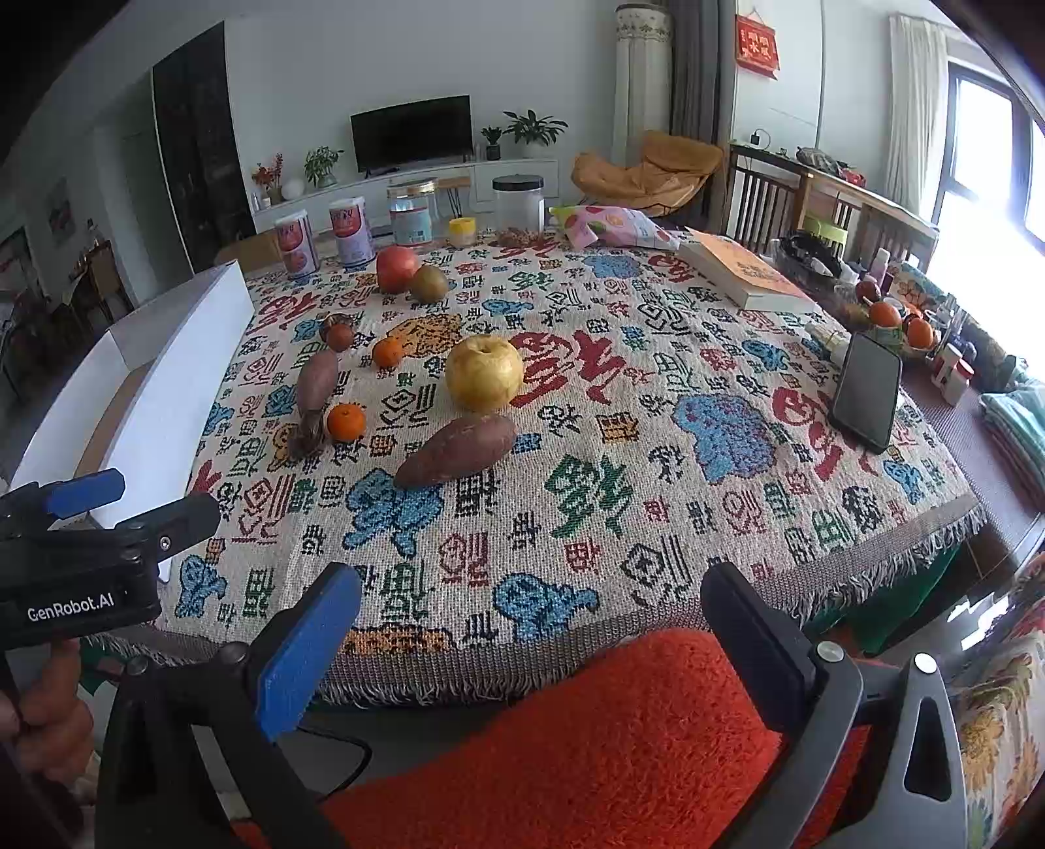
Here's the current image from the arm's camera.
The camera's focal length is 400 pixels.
Query: Depth to the orange at (346, 422), please.
[A] 11.9 in
[B] 4.2 in
[C] 7.1 in
[D] 20.2 in
Result: A
Query: width of the sweet potato at (469, 443)?
[A] 0.9 in
[B] 1.4 in
Result: B
Query: What's the length of the vector from the sweet potato at (469, 443) to the big yellow apple at (484, 366)?
[A] 2.6 in
[B] 1.3 in
[C] 0.6 in
Result: A
